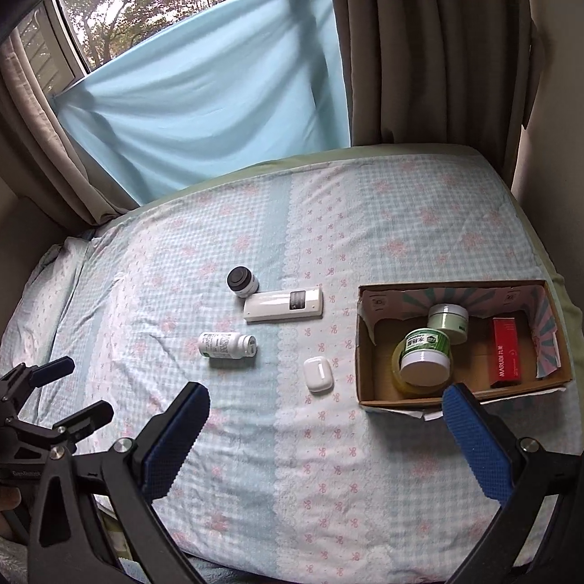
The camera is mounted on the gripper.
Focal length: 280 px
Someone directly behind the camera, looking where it looks, wants to face the red carton located at 507,357. Should they turn right or left?
[A] right
[B] left
A
Trimming one side off the image so that the yellowish tape roll stays in, which side goes, the left or right?
[A] right
[B] left
B
When adding a border on one side to centre the yellowish tape roll, which side is left without a border, left or right?
[A] left
[B] right
A
Is the sign of range_to(the yellowish tape roll) minus range_to(the dark lid) negative or positive?
[A] negative
[B] positive
A
